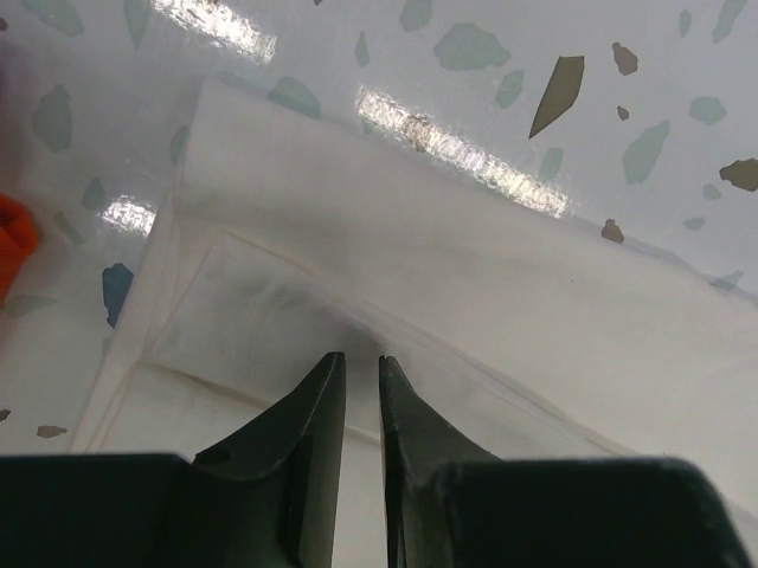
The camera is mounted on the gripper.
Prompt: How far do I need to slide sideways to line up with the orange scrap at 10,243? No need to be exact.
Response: 3 in left or so.

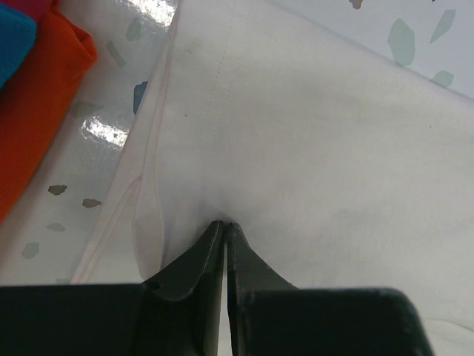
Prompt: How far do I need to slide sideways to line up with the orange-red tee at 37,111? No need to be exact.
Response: 3 in left or so.

